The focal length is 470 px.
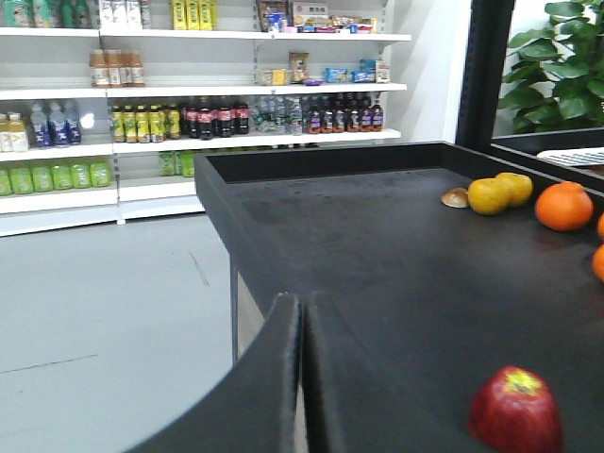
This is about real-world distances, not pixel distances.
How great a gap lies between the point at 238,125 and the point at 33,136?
1.108 meters

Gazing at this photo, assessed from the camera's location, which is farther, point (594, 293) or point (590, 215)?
point (590, 215)

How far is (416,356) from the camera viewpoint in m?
0.542

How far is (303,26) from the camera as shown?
2.789m

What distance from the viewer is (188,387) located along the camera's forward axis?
1.443 m

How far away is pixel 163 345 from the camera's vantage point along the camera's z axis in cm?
163.2

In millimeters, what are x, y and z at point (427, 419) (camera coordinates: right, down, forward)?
(18, 30, 68)

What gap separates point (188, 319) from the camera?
1781mm

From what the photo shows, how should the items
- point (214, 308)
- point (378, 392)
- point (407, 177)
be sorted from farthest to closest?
point (214, 308) → point (407, 177) → point (378, 392)

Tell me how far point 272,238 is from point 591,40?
7.925 feet

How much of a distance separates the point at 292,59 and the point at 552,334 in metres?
2.666

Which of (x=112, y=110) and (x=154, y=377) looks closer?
(x=154, y=377)

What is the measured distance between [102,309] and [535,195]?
1.571 metres

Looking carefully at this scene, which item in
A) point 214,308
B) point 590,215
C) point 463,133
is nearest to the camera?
point 590,215

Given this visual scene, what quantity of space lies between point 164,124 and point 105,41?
0.541 m

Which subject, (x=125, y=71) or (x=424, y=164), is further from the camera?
(x=125, y=71)

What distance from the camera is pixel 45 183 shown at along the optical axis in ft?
8.497

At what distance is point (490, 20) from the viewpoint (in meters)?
1.199

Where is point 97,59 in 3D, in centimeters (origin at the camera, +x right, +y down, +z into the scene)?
(-106.4, -80.3, 248.2)

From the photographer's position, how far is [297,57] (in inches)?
116.99

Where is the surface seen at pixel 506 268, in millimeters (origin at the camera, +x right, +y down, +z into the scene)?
(332, 91, 755)

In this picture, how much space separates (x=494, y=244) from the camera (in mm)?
841

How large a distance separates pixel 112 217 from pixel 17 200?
0.476 metres
